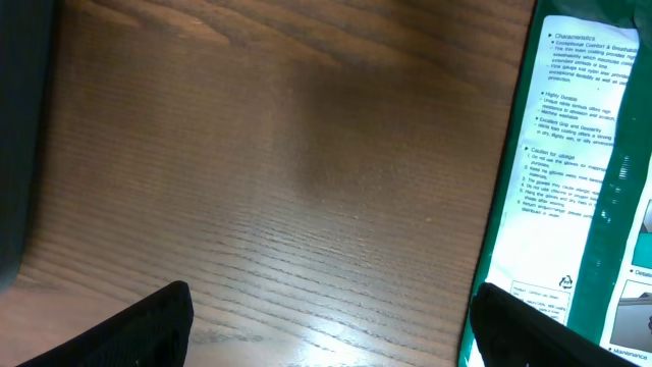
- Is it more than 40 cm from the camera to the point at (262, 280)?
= No.
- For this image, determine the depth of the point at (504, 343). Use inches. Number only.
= 3.1
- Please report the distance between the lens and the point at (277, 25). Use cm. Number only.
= 20.5
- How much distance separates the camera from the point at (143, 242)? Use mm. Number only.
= 215
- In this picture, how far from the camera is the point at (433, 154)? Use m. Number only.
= 0.204
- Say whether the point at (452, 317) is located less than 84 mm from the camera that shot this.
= No.
